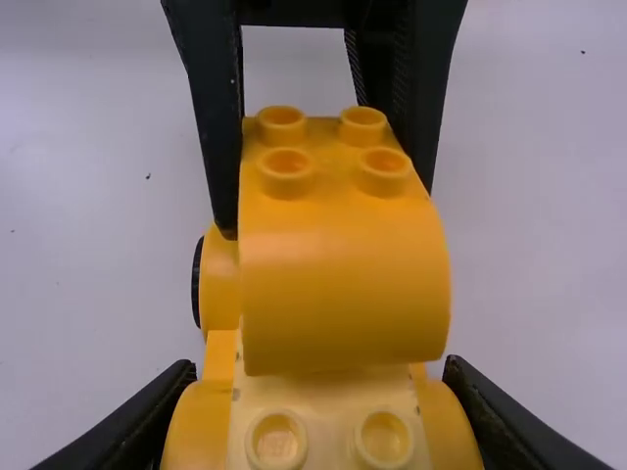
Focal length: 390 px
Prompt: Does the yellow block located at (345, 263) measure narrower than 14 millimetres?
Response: nope

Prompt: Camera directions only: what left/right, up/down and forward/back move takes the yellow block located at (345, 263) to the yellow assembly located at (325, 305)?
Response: left by 3 millimetres, then down by 6 millimetres, then back by 0 millimetres

